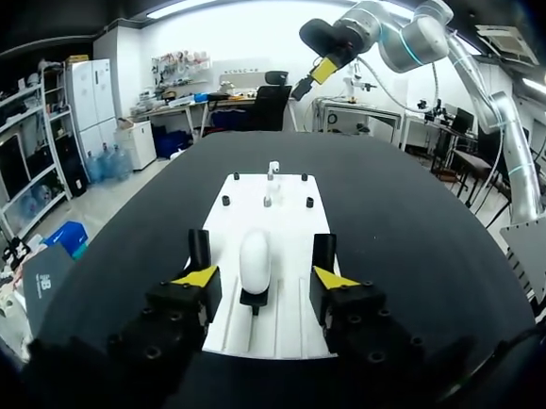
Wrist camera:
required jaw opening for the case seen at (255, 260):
2.2 cm
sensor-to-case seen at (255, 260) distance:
13.7 cm
